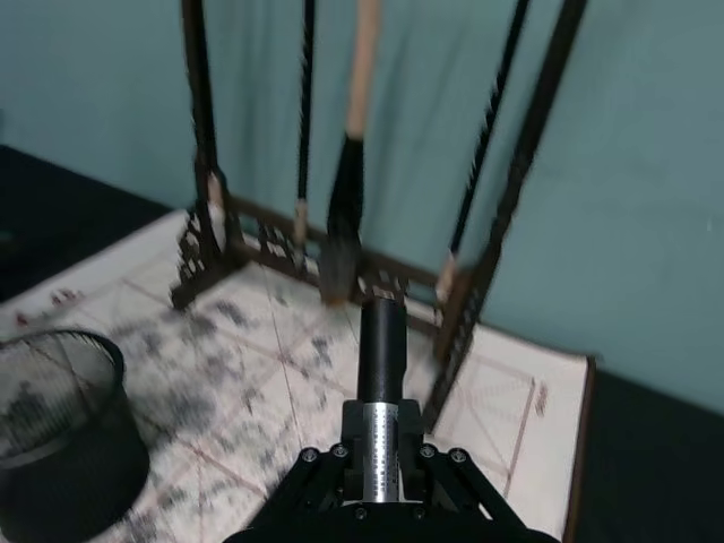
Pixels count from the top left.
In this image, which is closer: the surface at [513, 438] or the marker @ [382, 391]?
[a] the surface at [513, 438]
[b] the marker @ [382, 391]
b
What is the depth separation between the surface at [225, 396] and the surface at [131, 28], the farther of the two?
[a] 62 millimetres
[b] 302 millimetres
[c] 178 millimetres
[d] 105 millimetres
d
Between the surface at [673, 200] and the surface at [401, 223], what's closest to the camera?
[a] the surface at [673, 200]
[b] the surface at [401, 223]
a
